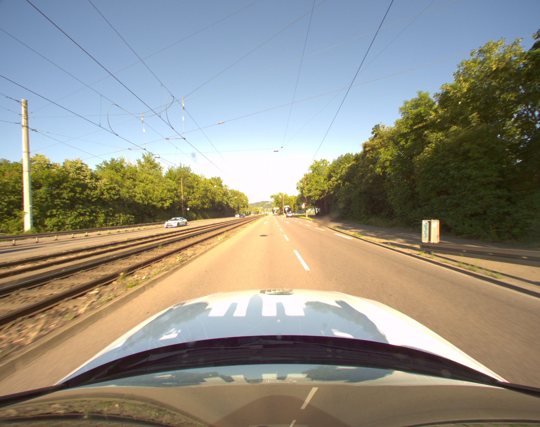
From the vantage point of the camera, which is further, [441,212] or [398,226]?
[398,226]

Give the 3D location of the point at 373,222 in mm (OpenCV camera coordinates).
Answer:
(9303, 952, 18818)

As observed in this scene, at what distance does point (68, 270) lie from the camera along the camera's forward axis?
16.7ft

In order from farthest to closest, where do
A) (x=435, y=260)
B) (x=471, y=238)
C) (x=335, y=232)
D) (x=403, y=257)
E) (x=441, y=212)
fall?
(x=335, y=232)
(x=441, y=212)
(x=471, y=238)
(x=403, y=257)
(x=435, y=260)

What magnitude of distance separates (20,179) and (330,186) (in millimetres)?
42517

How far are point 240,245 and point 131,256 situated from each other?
162 inches

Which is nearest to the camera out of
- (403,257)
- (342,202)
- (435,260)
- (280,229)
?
(435,260)

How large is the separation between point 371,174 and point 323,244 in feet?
47.0

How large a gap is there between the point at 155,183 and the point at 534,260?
4861 centimetres

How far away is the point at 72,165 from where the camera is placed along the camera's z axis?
2420cm

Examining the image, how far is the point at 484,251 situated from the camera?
5.04 meters

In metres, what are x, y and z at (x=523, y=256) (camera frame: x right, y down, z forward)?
(5.23, 0.90, 4.22)

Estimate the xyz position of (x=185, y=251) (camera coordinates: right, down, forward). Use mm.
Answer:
(-3441, 1512, 7896)

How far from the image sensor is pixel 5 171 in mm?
20106

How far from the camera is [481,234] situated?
28.2 ft

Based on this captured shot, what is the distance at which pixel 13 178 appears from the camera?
18699 mm

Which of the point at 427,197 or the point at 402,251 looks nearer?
the point at 402,251

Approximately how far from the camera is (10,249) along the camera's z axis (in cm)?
1128

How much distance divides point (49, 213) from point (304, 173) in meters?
55.0

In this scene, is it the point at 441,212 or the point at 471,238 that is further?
the point at 441,212

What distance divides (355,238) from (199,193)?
6083 centimetres

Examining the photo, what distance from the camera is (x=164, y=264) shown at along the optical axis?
17.3 feet

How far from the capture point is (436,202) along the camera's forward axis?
10.6 m
